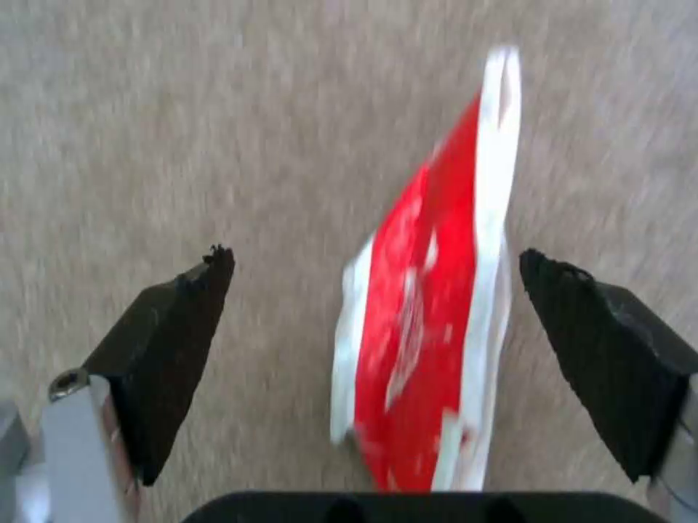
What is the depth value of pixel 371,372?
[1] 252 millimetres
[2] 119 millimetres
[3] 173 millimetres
3
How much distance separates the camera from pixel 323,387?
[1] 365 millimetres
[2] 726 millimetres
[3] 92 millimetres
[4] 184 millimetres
4
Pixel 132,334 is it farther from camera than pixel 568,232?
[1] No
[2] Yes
1
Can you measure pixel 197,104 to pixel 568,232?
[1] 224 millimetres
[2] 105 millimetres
1
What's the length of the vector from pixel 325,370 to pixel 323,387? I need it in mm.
6 millimetres.
